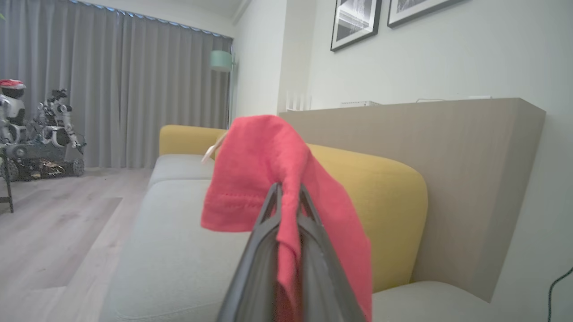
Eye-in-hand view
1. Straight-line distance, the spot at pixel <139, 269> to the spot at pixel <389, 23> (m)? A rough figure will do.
Approx. 1.51 m
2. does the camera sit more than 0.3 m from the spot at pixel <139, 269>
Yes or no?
Yes
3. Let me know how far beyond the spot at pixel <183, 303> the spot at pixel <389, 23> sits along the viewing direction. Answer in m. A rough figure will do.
Approx. 0.67 m
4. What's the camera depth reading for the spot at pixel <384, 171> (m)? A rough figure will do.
Approx. 0.63 m
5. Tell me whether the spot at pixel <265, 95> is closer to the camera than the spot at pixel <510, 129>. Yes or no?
No
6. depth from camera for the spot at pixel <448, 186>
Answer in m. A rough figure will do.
Approx. 0.68 m
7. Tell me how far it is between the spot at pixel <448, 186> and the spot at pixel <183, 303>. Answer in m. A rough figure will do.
Approx. 0.81 m
